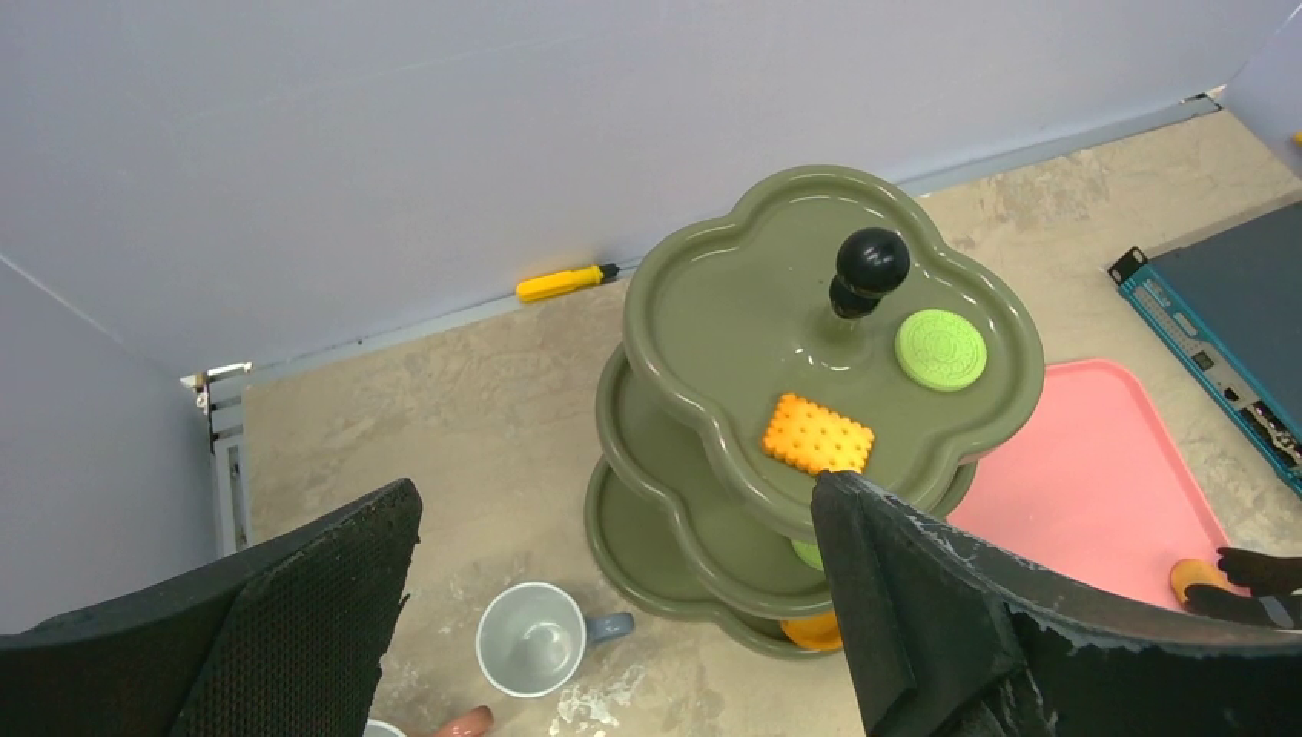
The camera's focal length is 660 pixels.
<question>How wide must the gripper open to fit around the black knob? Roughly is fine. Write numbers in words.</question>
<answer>three centimetres</answer>
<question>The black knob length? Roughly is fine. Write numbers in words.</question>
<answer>four centimetres</answer>
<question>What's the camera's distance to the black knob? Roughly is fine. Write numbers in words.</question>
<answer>twenty-seven centimetres</answer>
